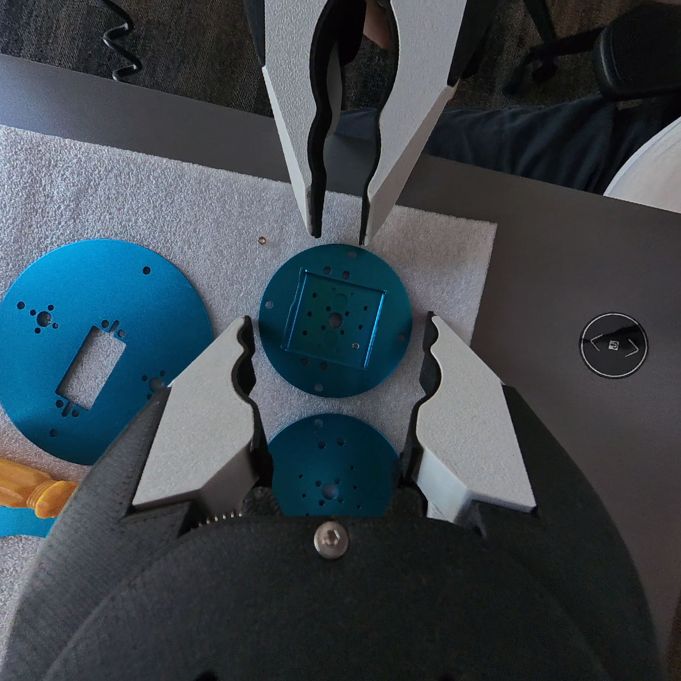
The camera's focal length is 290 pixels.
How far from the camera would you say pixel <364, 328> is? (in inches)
6 inches
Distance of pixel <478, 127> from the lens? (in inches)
12 inches
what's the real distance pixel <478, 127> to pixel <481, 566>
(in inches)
15 inches
